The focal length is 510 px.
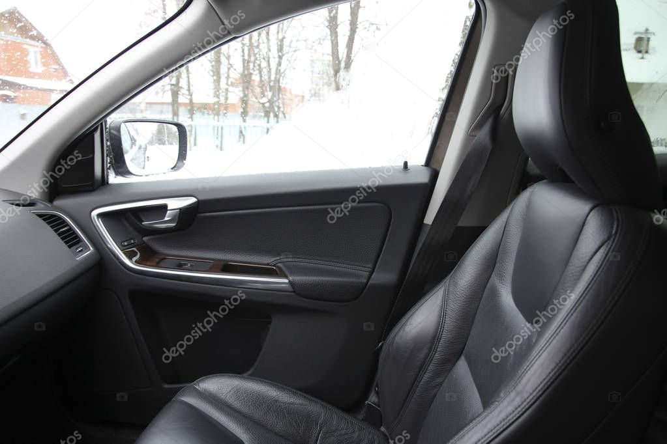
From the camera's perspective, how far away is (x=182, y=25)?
1463mm

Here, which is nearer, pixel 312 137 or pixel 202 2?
pixel 202 2

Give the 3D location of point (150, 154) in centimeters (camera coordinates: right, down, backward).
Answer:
(-69, -25, -190)

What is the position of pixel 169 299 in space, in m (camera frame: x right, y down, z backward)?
(-0.59, 0.28, -1.82)

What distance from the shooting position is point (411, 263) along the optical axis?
1.86 meters

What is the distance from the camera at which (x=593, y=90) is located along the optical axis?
851 mm

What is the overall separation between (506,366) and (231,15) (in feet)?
3.87

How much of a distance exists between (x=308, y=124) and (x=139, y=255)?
806 millimetres

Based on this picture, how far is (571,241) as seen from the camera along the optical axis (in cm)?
90

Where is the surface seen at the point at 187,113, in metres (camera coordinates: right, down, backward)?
(-0.55, -0.41, -1.90)

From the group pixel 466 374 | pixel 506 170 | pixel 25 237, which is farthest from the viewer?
pixel 506 170

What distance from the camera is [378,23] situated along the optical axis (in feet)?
6.03

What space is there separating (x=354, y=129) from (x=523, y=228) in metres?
1.03

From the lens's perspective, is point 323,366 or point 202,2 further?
point 323,366

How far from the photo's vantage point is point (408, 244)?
185 centimetres

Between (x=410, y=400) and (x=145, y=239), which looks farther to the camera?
(x=145, y=239)

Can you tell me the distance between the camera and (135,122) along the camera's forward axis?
1.80m

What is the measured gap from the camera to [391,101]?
1.95 metres

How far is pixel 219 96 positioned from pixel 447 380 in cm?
133

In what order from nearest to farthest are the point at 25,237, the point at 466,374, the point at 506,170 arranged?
the point at 466,374
the point at 25,237
the point at 506,170

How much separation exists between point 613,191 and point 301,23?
125 centimetres

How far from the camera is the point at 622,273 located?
79 cm

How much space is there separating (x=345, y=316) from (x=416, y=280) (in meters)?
0.30
